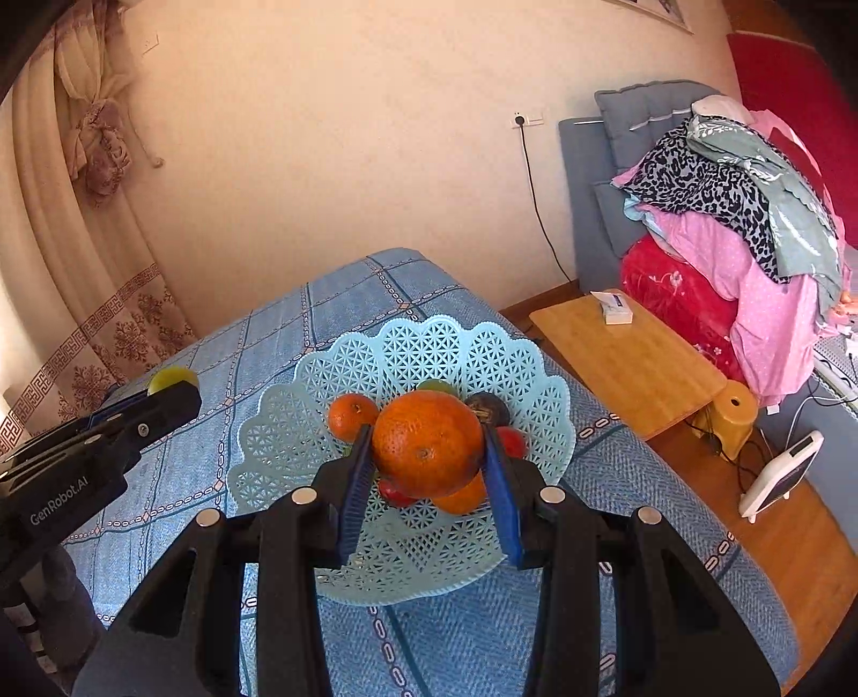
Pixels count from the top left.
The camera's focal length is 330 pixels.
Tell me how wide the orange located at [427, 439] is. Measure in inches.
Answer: 1.5 inches
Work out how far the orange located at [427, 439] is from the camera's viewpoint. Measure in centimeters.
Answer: 10.1 centimeters
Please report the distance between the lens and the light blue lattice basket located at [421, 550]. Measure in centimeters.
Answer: 16.2 centimeters
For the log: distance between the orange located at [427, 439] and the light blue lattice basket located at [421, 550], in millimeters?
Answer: 104 millimeters
